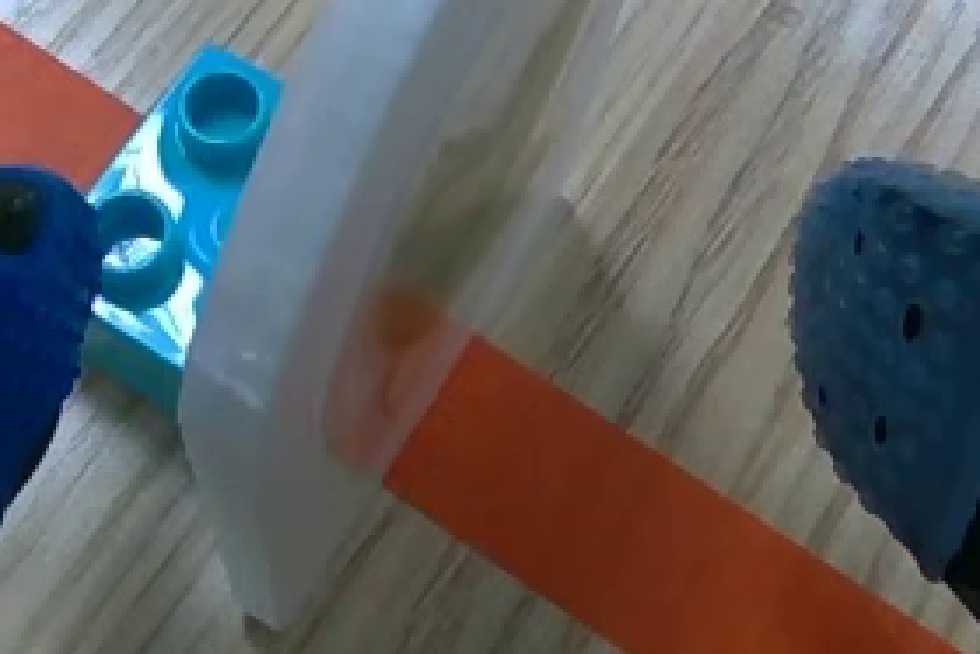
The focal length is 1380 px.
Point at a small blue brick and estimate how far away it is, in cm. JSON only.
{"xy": [190, 222], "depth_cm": 13.5}
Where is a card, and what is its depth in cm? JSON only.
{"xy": [432, 148], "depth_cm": 8.6}
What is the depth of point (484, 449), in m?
0.148
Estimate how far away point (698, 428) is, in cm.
15.1
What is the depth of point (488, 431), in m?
0.149
